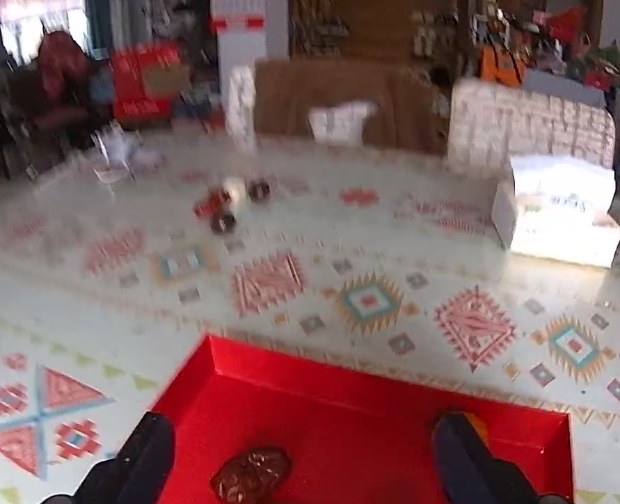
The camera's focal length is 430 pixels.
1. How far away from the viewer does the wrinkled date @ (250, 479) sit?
18.8 centimetres
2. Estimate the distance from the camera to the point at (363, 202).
53.0 centimetres
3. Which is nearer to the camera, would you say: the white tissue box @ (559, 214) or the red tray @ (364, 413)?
the red tray
